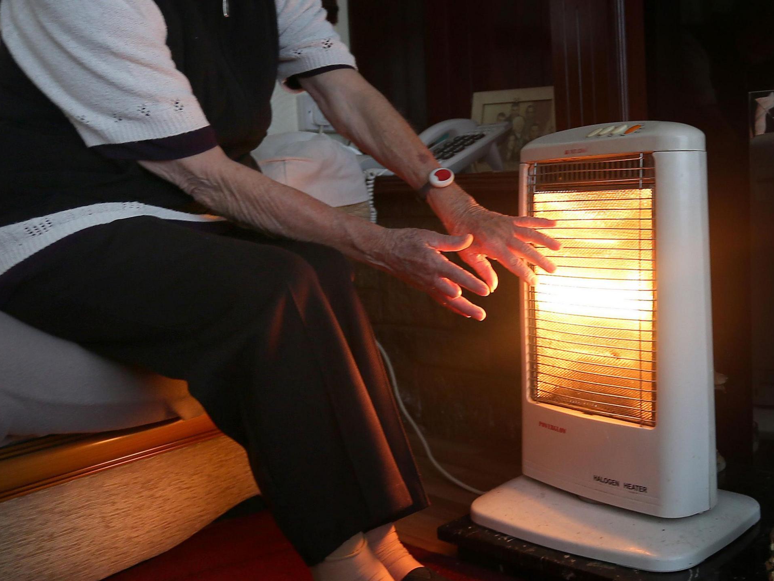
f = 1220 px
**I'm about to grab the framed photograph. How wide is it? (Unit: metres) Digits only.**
0.14

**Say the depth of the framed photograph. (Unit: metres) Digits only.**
2.03

